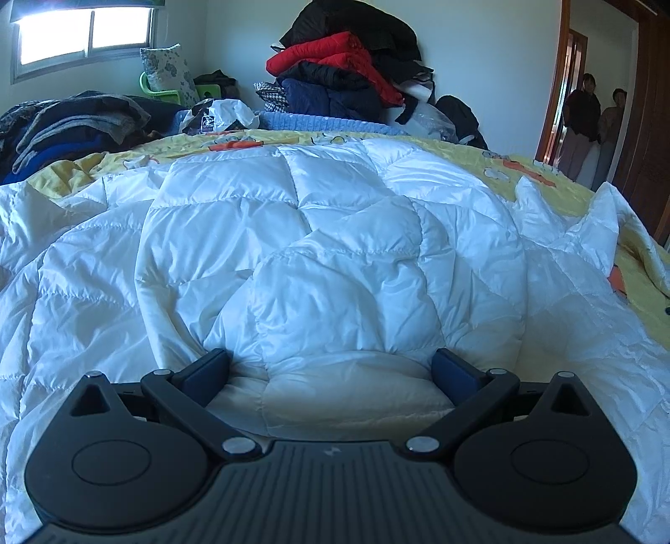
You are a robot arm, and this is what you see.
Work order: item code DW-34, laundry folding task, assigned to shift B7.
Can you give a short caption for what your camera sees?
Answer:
Gripper over white quilted bedding in a bedroom
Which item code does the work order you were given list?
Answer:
DW-34
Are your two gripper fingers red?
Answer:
No, they're dark.
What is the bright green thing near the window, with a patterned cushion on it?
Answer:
A plastic chair
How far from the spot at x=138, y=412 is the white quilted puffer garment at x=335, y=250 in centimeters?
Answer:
11.2 cm
